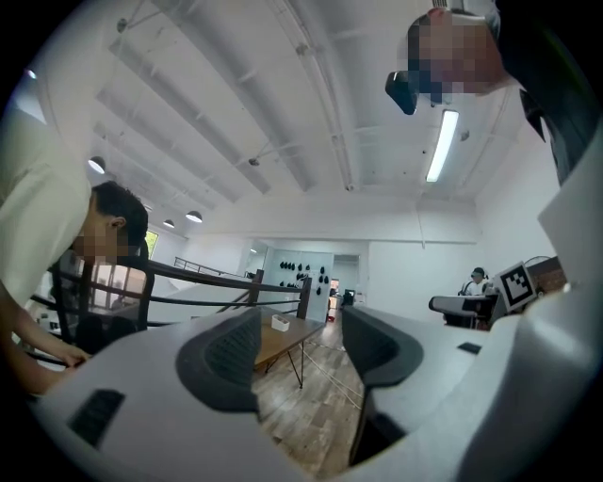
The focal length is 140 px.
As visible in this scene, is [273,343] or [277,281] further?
[277,281]

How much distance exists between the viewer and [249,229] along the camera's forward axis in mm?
4250

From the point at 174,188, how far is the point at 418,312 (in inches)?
307.21

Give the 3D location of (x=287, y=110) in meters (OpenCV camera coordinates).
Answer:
(-0.261, -2.225, 1.960)

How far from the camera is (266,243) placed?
18.557ft

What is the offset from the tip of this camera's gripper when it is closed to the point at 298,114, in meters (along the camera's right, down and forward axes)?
(-0.090, -2.217, 1.891)

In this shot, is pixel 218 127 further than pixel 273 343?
Yes

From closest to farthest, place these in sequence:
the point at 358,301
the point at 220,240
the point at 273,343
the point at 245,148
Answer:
the point at 273,343 < the point at 245,148 < the point at 358,301 < the point at 220,240

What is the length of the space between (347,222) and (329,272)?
91.31 inches

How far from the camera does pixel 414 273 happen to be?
2.207 metres

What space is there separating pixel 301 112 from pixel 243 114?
1.130 metres

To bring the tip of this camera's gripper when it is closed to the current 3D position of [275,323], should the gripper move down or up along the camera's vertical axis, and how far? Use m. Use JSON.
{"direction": "down", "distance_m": 0.605}

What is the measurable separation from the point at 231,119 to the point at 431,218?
4578mm

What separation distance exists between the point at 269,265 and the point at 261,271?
2259 mm

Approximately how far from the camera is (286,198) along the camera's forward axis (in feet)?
13.461

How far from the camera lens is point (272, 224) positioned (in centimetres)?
392.6

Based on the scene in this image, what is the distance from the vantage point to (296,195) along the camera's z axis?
399.9 centimetres

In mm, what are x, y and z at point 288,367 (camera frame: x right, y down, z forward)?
(-189, 1736, 1501)

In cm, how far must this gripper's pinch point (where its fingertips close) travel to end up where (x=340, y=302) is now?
790.0

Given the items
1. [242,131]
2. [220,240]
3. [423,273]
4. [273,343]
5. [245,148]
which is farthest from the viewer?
[220,240]

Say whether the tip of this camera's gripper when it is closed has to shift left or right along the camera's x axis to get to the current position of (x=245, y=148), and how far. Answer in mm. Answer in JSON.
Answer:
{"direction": "left", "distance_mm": 1381}

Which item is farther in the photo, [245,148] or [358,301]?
[358,301]

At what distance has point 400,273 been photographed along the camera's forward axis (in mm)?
2310

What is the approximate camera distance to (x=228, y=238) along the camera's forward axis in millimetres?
4749

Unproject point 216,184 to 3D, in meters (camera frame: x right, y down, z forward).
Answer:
(-2.961, -1.829, 4.241)

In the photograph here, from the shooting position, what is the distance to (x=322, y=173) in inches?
130.70

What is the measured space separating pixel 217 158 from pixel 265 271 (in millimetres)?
4281
